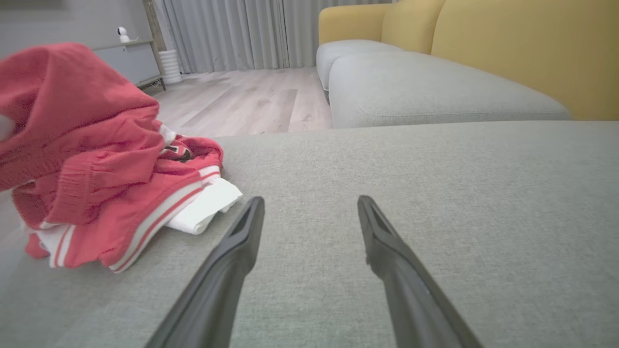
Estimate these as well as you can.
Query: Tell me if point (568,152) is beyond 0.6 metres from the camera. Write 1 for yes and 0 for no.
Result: 0
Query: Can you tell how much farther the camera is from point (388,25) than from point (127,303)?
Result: 1.98 metres farther.
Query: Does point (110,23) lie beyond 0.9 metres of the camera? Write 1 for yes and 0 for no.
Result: 1
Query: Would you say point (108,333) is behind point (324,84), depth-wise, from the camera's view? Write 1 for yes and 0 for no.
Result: 0
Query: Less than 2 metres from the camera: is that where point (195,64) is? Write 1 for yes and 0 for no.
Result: 0
